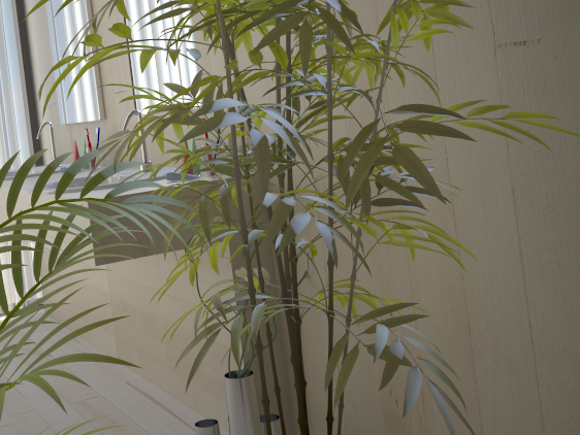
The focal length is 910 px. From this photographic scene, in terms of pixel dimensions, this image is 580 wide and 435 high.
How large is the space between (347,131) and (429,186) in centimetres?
112

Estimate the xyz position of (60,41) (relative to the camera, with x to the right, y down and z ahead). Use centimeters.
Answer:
(-109, -83, 421)

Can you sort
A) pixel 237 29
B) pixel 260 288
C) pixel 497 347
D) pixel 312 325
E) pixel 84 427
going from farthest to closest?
pixel 84 427, pixel 312 325, pixel 497 347, pixel 237 29, pixel 260 288

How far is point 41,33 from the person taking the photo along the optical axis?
4566mm

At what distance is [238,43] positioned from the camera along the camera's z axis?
182 cm

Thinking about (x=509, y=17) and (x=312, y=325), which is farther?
(x=312, y=325)

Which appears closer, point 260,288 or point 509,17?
point 260,288

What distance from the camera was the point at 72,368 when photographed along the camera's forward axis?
3.72 m

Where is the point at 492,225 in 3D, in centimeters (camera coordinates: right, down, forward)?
(39, 1, 186)

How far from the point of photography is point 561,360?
1.77 m

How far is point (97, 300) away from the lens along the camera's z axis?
390 centimetres

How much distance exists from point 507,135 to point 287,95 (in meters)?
0.34

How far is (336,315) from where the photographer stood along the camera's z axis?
2443 mm

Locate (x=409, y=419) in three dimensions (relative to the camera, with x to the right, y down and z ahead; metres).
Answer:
(0.27, 0.46, 2.24)

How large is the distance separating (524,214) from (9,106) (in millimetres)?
3550

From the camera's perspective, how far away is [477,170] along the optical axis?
1864 mm

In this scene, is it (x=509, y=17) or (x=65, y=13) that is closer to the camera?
(x=509, y=17)

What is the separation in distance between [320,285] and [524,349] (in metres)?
0.74

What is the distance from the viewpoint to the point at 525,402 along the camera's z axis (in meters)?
1.88

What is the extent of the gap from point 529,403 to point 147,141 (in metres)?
1.98

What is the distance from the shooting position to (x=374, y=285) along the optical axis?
2.26m

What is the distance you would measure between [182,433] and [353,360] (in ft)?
5.40

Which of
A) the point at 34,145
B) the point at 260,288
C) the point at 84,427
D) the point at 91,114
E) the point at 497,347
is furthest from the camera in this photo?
the point at 34,145
